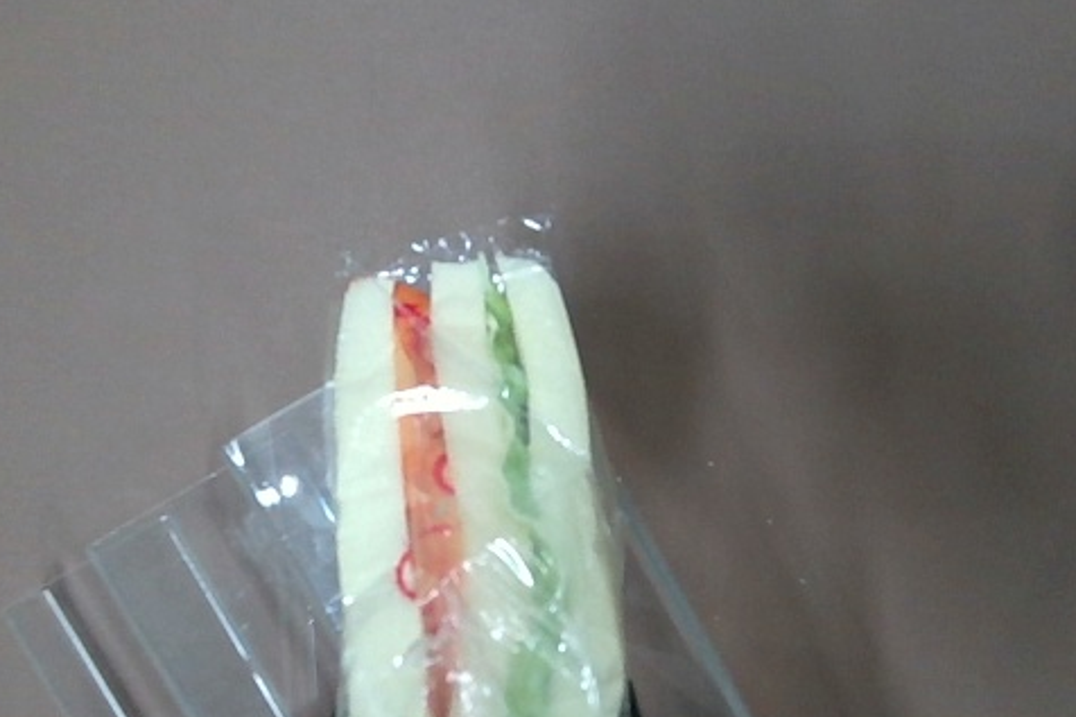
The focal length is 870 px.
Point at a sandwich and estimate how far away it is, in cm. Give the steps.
Position in the image: (480, 704)
Edges: (345, 606), (618, 608)
Span in the image = sqrt((618 - 345)^2 + (608 - 606)^2) = 273 px
True span ≈ 4.1 cm
Distance = focal length * true span / span in the image = 870 * 4.1 / 273 = 13.1 cm
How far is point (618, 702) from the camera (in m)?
0.125
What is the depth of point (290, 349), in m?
0.360
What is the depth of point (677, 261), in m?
0.351
